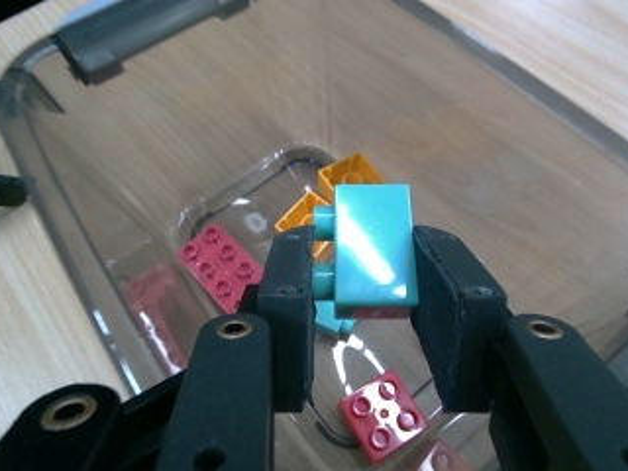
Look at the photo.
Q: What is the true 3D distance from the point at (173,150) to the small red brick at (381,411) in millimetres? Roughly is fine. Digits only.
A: 184
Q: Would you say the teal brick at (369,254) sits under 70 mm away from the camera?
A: no
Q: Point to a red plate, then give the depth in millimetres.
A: (220,260), 254 mm
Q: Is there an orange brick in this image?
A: yes
